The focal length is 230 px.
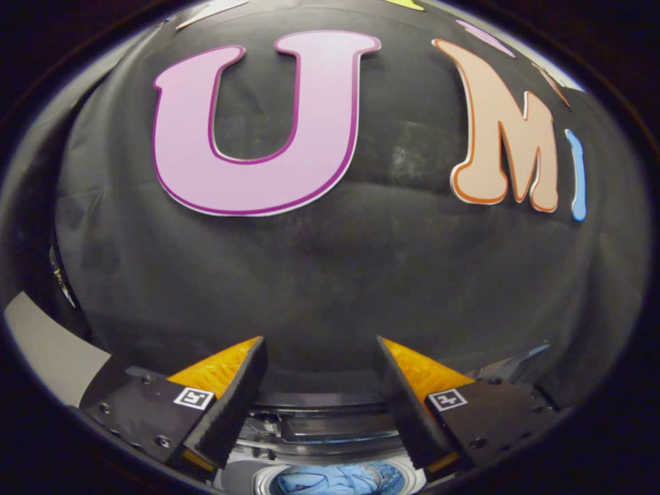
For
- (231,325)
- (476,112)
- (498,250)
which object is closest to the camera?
(476,112)

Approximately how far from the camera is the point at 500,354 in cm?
38.7

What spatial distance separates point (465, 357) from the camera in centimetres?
37.0

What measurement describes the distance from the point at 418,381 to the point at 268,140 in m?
0.264

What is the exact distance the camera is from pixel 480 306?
31.3cm

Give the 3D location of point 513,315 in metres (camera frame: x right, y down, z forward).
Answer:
(0.389, 0.159, 0.337)

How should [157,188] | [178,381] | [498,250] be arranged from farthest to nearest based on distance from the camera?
[498,250], [157,188], [178,381]

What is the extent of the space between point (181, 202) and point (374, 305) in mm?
306

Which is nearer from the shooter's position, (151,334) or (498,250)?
(498,250)

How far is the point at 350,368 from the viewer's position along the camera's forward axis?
0.355 meters

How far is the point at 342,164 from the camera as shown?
0.216 meters

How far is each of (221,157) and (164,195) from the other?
108mm

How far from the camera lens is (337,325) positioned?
31.3 cm

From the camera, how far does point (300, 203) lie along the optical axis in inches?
9.40

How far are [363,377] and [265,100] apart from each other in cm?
52.5

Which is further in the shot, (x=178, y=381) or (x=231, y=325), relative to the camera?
(x=231, y=325)

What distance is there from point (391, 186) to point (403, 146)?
53 mm

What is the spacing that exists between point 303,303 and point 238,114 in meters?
0.289

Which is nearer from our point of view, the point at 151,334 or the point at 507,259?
the point at 507,259

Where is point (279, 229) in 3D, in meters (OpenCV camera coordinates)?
(-0.058, -0.024, 0.256)

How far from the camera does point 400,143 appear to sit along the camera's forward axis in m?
0.208

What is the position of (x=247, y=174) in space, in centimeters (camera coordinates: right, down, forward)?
(-9.1, -9.3, 22.6)

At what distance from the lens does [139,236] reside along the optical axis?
259 millimetres
